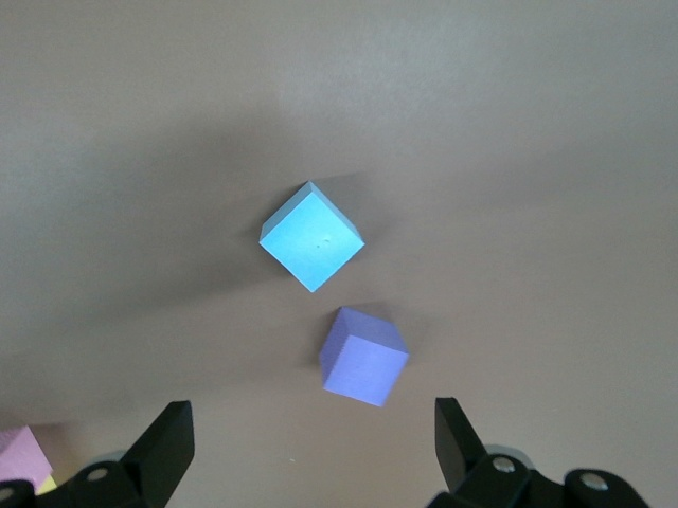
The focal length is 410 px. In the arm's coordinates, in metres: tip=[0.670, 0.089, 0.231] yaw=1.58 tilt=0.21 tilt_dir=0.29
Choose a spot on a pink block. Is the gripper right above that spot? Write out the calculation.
Pink block: at (22, 457)
Going straight down, the gripper lands at: (312, 262)
Error right in the image ~ -0.294 m
Error up in the image ~ -0.206 m
Image right, in the arm's axes = (cos(yaw), sin(yaw)) = (cos(1.58), sin(1.58)) = (-0.009, 1.000)
Image up, in the arm's axes = (-sin(yaw), cos(yaw)) = (-1.000, -0.009)
Move = error right * image right + error up * image up = -0.294 * (-0.009, 1.000) + (-0.206) * (-1.000, -0.009) = (0.209, -0.292) m
Target = tip + move = (0.670, 0.089) + (0.209, -0.292) = (0.879, -0.203) m
Length of the move = sqrt(0.209**2 + (-0.292)**2) = 0.359 m
Lined up (within 0.02 m)? 0.359 >= 0.02, so no
